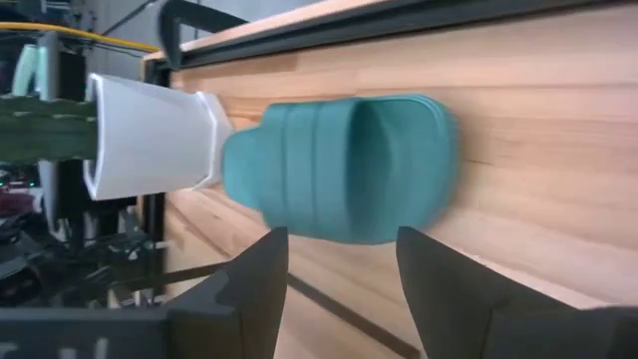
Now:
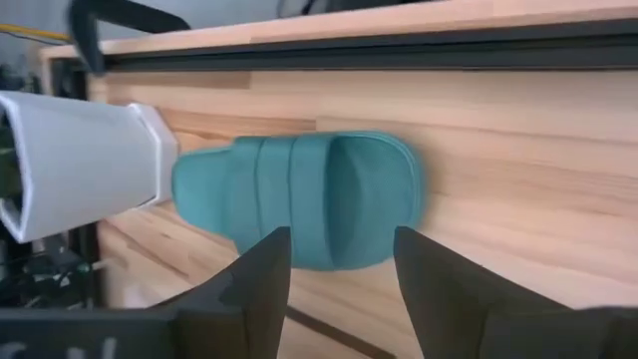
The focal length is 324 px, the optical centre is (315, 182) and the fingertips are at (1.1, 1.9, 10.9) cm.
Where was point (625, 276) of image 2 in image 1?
out of view
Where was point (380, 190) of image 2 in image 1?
[409, 158]
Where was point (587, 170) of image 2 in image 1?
out of view
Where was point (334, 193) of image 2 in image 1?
[359, 161]
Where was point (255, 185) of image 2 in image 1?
[281, 152]
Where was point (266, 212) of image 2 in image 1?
[291, 182]
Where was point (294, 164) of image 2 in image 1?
[319, 129]
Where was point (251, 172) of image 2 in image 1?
[278, 140]
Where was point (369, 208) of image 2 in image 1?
[397, 177]
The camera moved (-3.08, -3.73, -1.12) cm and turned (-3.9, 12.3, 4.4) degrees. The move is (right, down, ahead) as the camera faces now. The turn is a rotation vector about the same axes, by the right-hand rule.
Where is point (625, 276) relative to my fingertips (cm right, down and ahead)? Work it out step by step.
In image 1: out of view, so can't triangulate
Depth by eye ≈ 16.9 cm
Right of the camera ≈ 16.4 cm
Down from the camera ≈ 5.0 cm
Offset = (right, down, depth) - fingertips = (16.4, 5.0, 16.9) - (1.1, 1.9, 10.9) = (15.3, 3.1, 6.0) cm
Between the fingers? no
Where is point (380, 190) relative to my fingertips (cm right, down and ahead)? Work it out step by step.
In image 1: (409, 158)
Lens distortion: small
Corrected for the turn = (409, 158) rotated by (3.9, -12.3, -4.4) degrees = (335, 133)
Parallax in y = 133 - 190 = -57 px
Pixels from centre = 133 - 182 = -49 px
Depth = (focal length · move down - pixels from centre · move ahead) / parallax = (324 · (-3.73) - (-49) · (-1.12)) / (-57) = (-1208.52 - 54.88) / (-57) = -1263.4 / (-57) = 22.2 cm
Right of the camera = (x - centre x) · depth / focal length = (380 - 315) · 22.2 / 324 = 4.5 cm
Down from the camera = (y - centre y) · depth / focal length = (190 - 182) · 22.2 / 324 = 0.5 cm
Offset = (right, down, depth) - fingertips = (4.5, 0.5, 22.2) - (1.1, 1.9, 10.9) = (3.4, -1.4, 11.3) cm
Between the fingers? no
